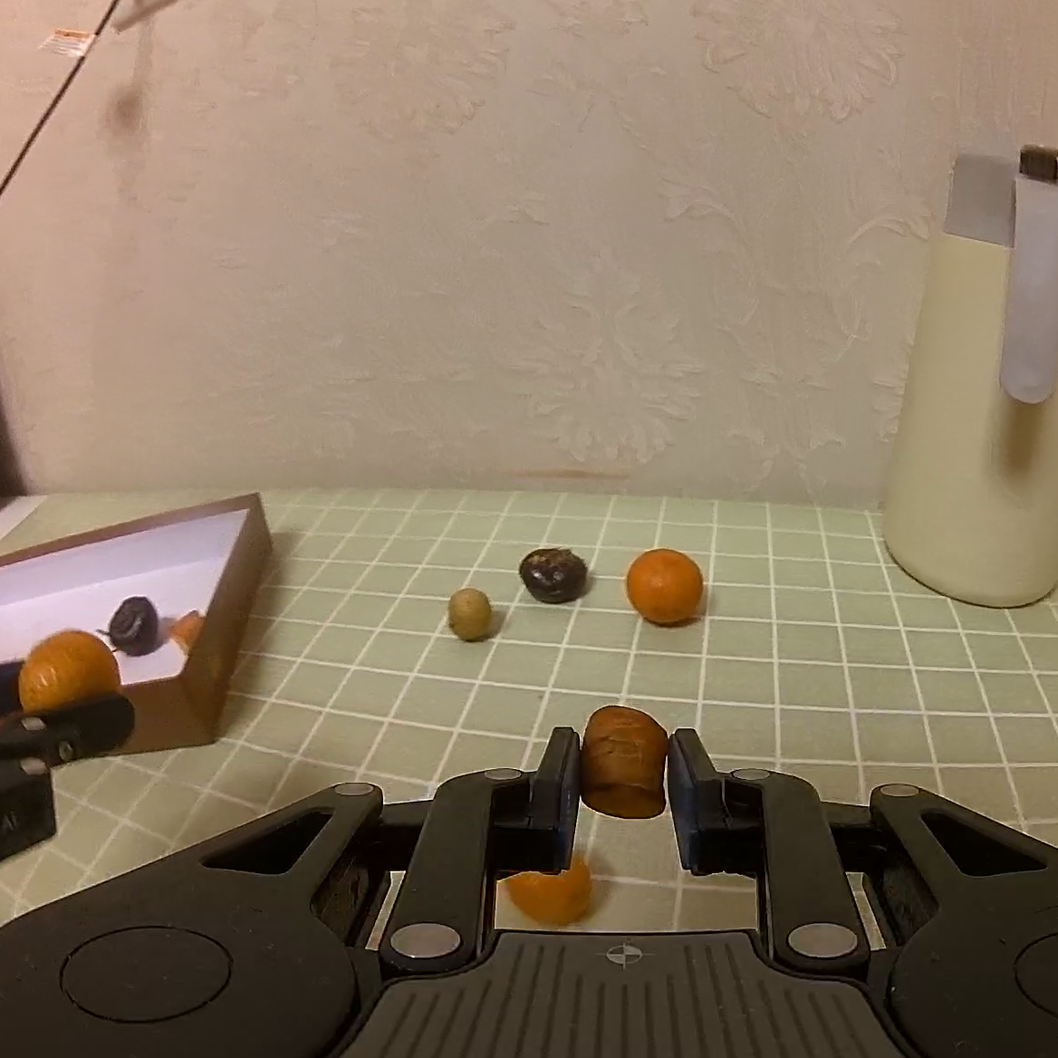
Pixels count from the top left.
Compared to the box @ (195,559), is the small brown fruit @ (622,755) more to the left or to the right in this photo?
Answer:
right
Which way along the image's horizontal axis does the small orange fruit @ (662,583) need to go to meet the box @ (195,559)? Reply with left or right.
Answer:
left
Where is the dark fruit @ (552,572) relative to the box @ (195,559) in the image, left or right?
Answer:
right
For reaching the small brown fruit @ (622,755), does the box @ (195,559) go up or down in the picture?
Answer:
down
